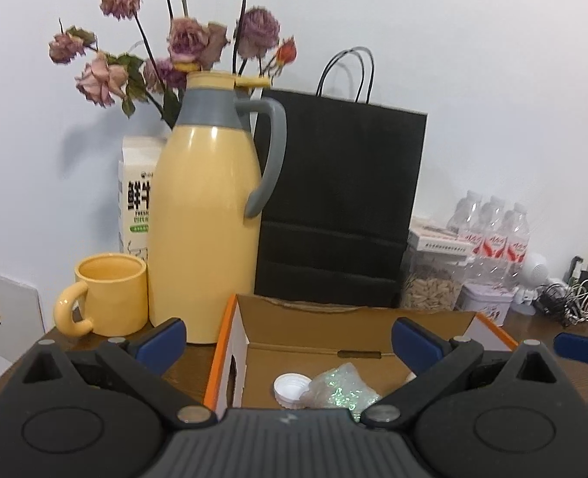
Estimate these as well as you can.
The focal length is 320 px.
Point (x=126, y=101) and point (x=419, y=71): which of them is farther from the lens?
point (x=419, y=71)
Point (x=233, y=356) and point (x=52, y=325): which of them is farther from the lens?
point (x=52, y=325)
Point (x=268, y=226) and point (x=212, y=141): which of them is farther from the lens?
point (x=268, y=226)
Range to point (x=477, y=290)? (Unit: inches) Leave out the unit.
19.6
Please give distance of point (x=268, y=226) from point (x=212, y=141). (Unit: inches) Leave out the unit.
7.4
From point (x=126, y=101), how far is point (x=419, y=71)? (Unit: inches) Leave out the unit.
19.9
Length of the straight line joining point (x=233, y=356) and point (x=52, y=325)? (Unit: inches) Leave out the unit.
28.5
